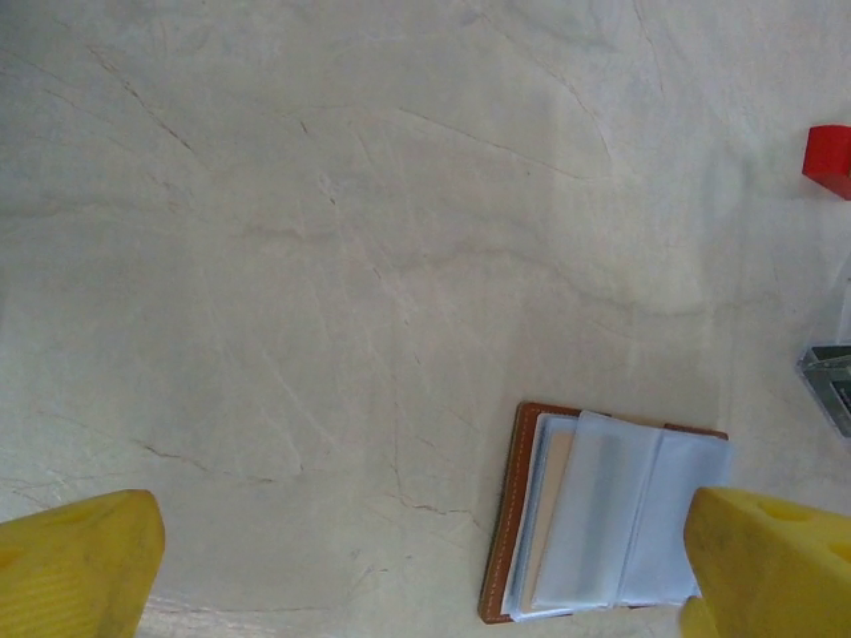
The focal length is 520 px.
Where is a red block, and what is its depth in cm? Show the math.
Pixel: (829, 160)
Edges: (826, 125), (826, 188)
Size in pixels = 188 - 125 = 63 px
Real size ≈ 4.0 cm
Distance = focal length · real size / size in pixels = 520 · 4.0 / 63 = 33.0 cm
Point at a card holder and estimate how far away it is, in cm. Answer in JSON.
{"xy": [605, 525], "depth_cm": 26.3}
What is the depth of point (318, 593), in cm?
20.3
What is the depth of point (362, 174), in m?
0.200
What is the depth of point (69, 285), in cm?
15.8
